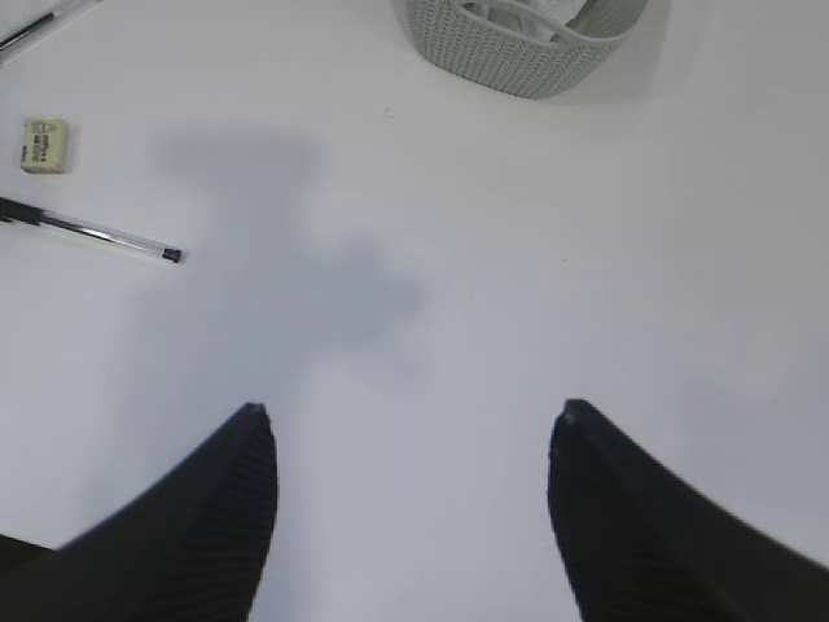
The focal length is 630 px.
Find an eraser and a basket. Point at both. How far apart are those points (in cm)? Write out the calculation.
Eraser: pixel (47, 135), depth: about 39.0 cm
Basket: pixel (490, 55), depth: about 41.1 cm
Offset in the image plane: about 27.8 cm
Depth offset = 41.1 - 39.0 = 2.1 cm
Straight-line distance = sqrt(offset in the image plane^2 + depth offset^2) = sqrt(27.8^2 + 2.1^2) = 27.9 cm
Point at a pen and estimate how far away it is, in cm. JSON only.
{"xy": [33, 213], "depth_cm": 38.2}
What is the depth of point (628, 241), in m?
0.44
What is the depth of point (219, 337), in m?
0.39
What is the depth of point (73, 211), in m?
0.39
